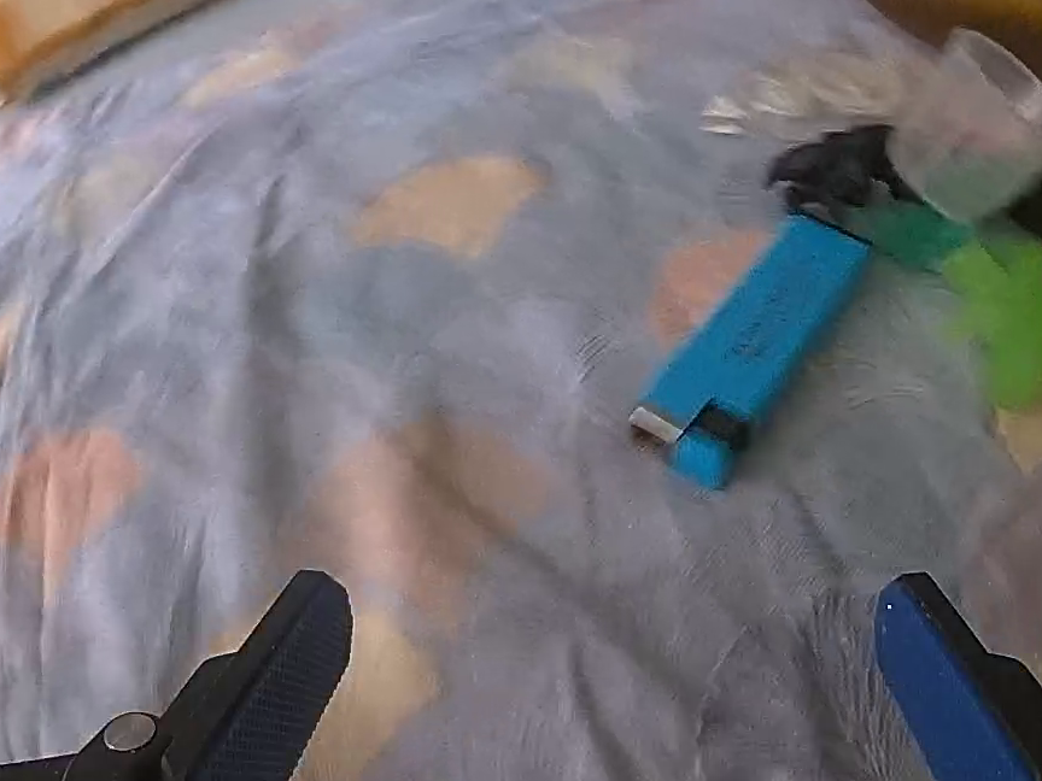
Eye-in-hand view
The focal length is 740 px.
If a marble started at the green toy and rolled straight toward the right edge of the photo, would it cross the photo's centre line?
(A) no
(B) yes
(A)
Which side of the image, left or right, is nearer to the green toy?
(A) right
(B) left
(A)
Should a centred tool travel away from or towards the right side of the frame to grab the brown ribbed bowl at <1037, 19>?
(A) towards
(B) away from
(A)
Suppose the brown ribbed bowl at <1037, 19> gets bumped rightward in the photo. Does that move it toward the centre?
(A) yes
(B) no
(B)
